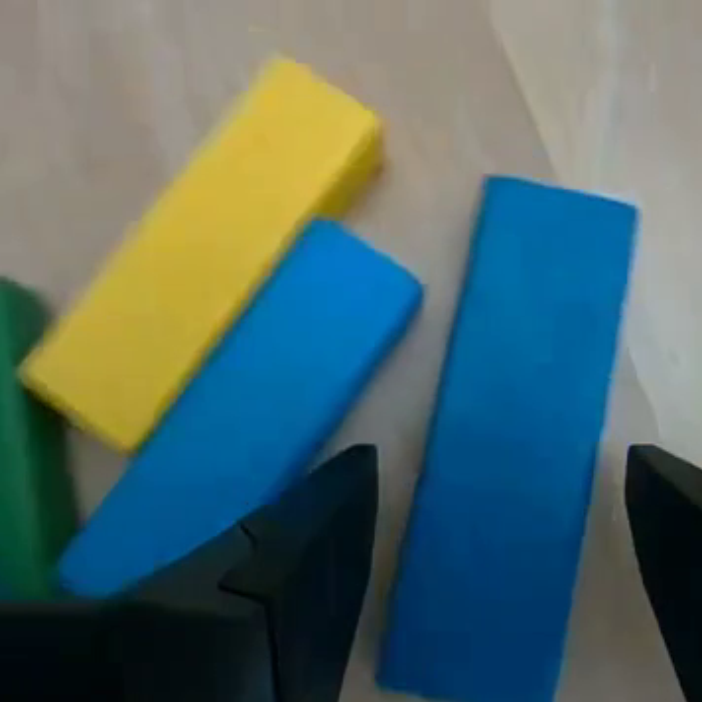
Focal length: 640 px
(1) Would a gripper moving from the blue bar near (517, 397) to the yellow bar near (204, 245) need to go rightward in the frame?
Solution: no
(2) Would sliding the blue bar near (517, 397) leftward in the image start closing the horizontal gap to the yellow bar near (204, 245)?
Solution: yes
